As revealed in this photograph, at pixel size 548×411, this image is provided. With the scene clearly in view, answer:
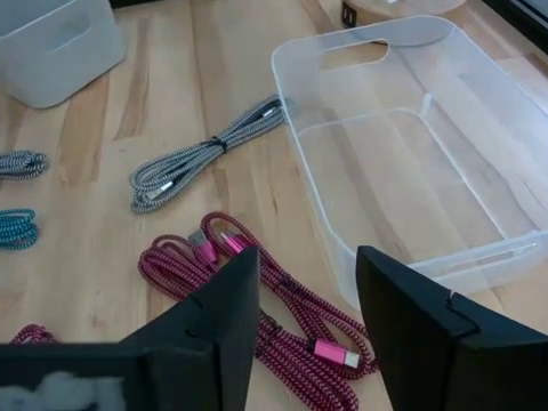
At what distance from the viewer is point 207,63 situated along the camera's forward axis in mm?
416

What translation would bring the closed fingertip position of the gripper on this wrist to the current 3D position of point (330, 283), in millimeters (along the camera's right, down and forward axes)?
(25, 33, 136)

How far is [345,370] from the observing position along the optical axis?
0.670 ft

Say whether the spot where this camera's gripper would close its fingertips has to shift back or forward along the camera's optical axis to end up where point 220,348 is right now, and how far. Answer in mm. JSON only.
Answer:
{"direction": "back", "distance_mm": 48}

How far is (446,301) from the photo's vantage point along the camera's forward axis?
0.073 metres

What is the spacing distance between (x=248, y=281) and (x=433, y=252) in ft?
0.664

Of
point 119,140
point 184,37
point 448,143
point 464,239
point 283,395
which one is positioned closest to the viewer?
point 283,395

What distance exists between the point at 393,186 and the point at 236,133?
14.0cm

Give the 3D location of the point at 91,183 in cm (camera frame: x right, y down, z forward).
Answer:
(-15.6, -1.9, 32.3)

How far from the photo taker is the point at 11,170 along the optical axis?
0.328 metres

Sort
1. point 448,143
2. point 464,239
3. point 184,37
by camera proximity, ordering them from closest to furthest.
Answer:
point 464,239
point 448,143
point 184,37

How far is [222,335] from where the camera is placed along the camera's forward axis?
0.203 ft

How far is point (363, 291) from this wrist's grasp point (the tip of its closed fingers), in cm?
1.6

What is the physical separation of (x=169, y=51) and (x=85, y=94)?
0.107 m

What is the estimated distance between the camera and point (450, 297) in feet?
0.250

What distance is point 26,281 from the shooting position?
0.270 metres

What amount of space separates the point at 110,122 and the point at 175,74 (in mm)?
90

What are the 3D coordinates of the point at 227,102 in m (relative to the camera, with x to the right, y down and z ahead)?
(-0.046, -0.103, 0.371)

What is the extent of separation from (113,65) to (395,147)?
1.074 feet

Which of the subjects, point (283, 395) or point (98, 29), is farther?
point (98, 29)

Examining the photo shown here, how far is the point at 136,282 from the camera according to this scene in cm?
26.1

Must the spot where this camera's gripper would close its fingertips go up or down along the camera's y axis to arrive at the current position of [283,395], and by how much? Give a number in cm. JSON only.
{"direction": "down", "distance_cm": 8.8}

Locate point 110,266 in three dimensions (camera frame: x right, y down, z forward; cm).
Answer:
(-11.8, 4.4, 27.1)

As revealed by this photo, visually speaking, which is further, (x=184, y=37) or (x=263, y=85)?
(x=184, y=37)

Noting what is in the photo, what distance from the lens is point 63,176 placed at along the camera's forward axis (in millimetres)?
331

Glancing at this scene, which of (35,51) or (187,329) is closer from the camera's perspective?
(187,329)

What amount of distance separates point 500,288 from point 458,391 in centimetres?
20.4
